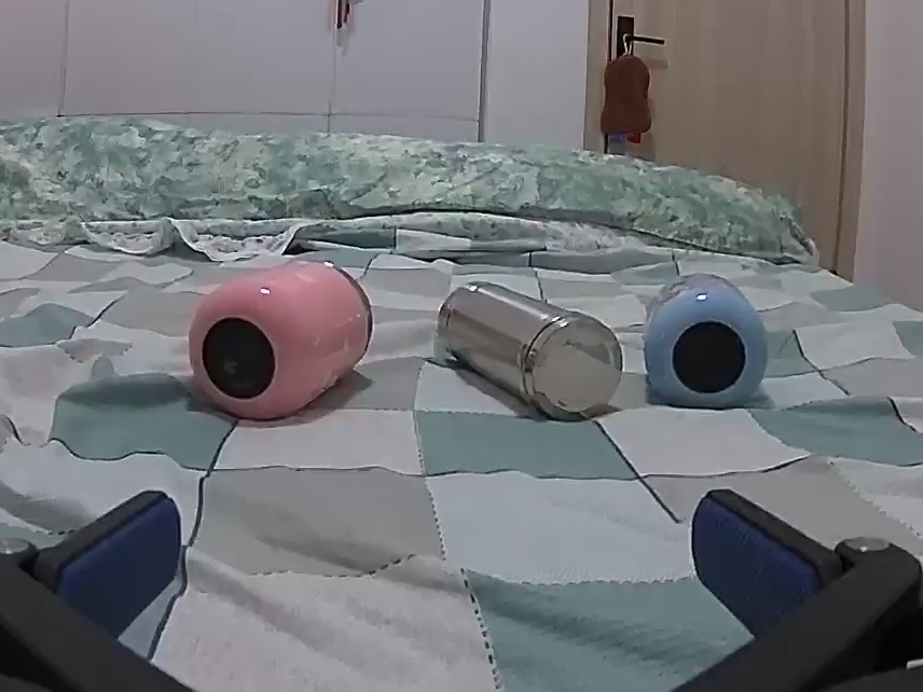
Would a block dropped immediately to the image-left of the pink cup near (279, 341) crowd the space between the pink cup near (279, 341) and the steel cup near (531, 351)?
no

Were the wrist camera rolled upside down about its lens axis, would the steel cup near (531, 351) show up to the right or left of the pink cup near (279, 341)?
left

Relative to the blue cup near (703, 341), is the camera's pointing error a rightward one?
no

